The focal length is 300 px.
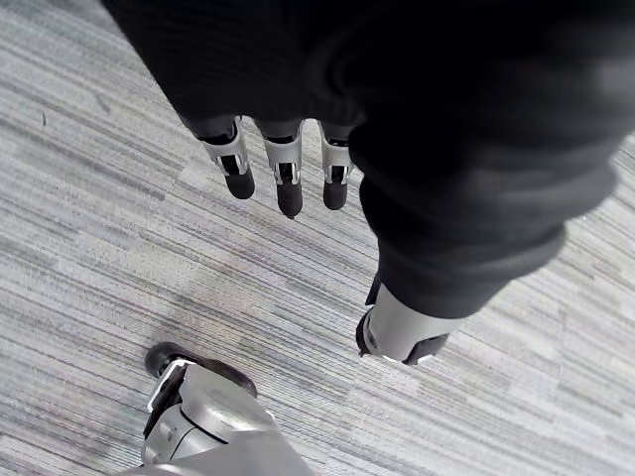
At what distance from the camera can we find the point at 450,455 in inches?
25.09

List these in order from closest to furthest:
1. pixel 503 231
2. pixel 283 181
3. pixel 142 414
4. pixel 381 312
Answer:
pixel 503 231 < pixel 381 312 < pixel 283 181 < pixel 142 414

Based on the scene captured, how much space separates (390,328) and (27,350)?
649mm

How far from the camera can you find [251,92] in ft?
0.269

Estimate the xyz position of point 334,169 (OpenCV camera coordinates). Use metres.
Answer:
(0.005, -0.047, 0.172)

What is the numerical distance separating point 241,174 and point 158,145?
0.530 m

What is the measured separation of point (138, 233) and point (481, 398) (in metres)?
0.795

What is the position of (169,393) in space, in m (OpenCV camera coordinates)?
(-0.241, 0.218, 0.464)

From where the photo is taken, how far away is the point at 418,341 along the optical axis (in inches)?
4.26

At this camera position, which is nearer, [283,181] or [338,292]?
[283,181]

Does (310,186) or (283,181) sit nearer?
(283,181)

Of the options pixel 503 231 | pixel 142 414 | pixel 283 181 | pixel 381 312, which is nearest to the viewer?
pixel 503 231

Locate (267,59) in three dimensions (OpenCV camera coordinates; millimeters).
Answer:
(-13, -44, 69)

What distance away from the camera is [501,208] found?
5.7 cm

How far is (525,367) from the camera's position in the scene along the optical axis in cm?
72.2

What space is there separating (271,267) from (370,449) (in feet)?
1.350

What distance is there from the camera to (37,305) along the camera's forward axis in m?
0.499

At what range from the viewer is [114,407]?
0.503 meters

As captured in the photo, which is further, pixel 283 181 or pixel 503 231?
pixel 283 181

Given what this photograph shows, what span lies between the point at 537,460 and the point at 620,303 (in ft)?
1.667

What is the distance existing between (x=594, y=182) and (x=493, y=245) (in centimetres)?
2.0

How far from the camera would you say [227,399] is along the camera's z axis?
366 millimetres

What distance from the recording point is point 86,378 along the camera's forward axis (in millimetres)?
501
